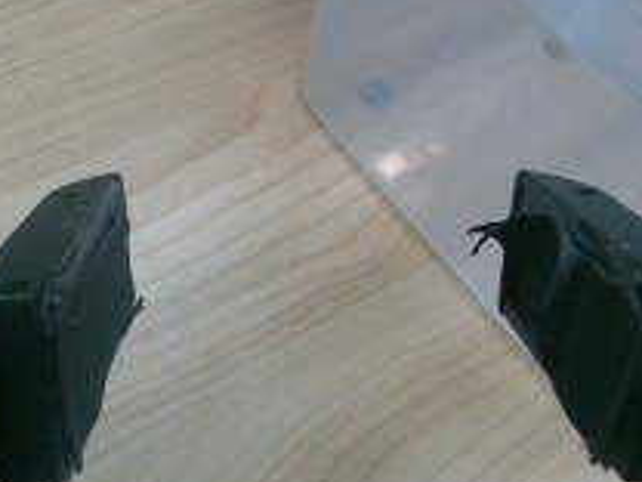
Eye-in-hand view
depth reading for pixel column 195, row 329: 18.4 centimetres
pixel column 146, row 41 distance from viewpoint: 23.9 centimetres
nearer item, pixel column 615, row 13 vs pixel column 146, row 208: Pixel column 615, row 13
